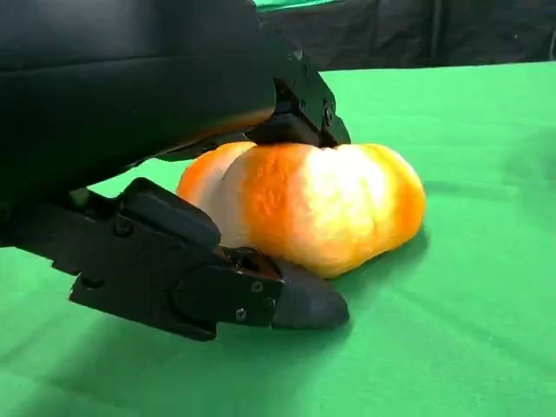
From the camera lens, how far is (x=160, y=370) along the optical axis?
110mm

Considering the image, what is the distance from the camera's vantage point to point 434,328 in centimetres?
10.6

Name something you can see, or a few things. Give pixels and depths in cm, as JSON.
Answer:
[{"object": "bread", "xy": [321, 204], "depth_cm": 11.6}]

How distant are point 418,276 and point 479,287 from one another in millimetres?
20

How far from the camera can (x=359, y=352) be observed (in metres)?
0.10

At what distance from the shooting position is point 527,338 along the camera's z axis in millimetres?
99

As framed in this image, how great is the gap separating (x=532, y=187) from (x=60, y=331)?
0.21m

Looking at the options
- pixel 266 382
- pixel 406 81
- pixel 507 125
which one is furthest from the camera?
pixel 406 81

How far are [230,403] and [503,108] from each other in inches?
10.97

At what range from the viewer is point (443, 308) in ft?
0.37

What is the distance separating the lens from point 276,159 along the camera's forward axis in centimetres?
11.9

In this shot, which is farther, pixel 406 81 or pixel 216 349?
pixel 406 81

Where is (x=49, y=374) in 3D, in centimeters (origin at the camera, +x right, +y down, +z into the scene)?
(-7.9, 5.6, 11.5)

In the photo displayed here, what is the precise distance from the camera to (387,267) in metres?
0.13

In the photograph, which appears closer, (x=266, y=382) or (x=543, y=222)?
(x=266, y=382)

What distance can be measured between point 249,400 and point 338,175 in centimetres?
7.6

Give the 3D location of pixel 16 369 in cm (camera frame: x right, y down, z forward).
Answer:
(-9.3, 5.6, 11.8)

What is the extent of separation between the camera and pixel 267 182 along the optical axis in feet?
0.39
